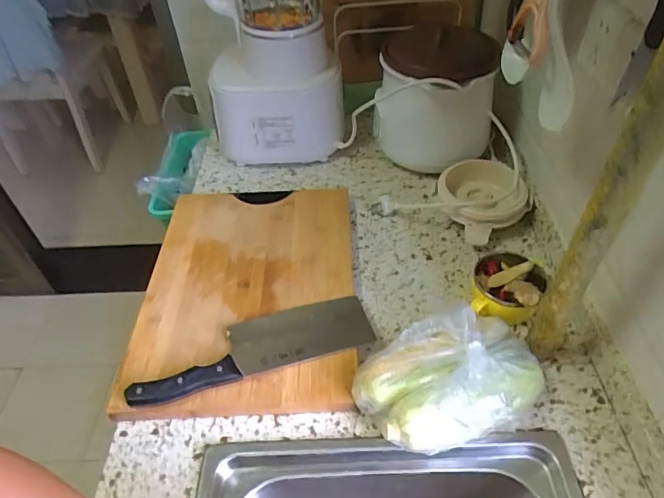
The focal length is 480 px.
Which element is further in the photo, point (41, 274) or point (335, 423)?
point (41, 274)

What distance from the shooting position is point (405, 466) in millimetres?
525

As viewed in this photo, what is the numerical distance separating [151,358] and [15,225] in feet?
3.918

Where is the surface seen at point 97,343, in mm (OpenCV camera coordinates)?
(-776, 312, 1612)

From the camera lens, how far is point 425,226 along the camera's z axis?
0.782 m

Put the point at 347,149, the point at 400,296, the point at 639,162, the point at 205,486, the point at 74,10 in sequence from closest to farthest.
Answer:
the point at 639,162, the point at 205,486, the point at 400,296, the point at 347,149, the point at 74,10

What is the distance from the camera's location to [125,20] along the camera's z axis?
2.095 m

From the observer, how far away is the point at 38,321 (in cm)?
168.2

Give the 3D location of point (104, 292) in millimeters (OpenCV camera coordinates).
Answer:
(-805, 154, 1726)

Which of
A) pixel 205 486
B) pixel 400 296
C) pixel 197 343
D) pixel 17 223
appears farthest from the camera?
pixel 17 223

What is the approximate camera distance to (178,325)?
0.634 m

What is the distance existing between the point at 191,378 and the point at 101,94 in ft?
8.042

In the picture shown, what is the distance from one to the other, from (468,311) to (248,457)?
298mm

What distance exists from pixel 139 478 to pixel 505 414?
1.311ft

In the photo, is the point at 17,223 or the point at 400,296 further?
the point at 17,223

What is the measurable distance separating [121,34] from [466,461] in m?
2.290

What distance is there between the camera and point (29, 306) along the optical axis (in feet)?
5.629

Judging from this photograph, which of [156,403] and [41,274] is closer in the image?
[156,403]

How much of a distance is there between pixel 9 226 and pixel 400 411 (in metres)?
1.479

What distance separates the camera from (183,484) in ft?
1.701

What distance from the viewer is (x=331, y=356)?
57.6cm

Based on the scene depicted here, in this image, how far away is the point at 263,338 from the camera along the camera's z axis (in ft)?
1.967

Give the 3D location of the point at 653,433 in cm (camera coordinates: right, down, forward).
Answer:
(33.7, 19.3, 48.8)
